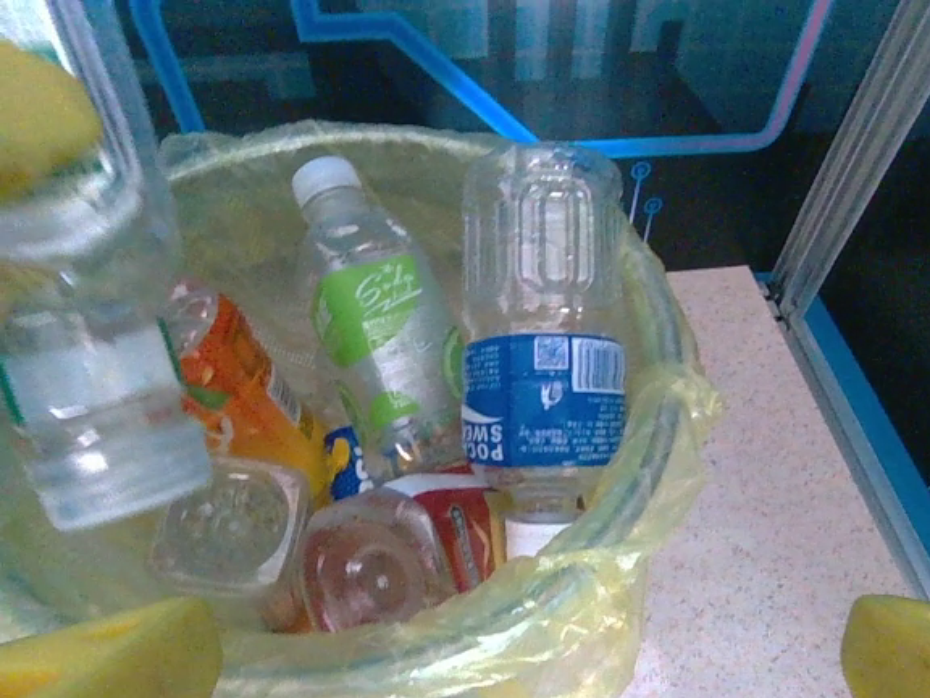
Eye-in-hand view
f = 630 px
What horizontal-and-vertical displacement aligns the gripper with the yellowish-green bag at <496, 677>? Use meters. Digits only. Positive means left and up.
0.008, -0.073

Does the TCP fall short of the yellowish-green bag at <496, 677> after 0.1 m along its heading? Yes or no?
no

From the wrist camera view, how far is the blue-labelled bottle at <543, 362> from the fingertips? Use meters. Digits only.
0.136

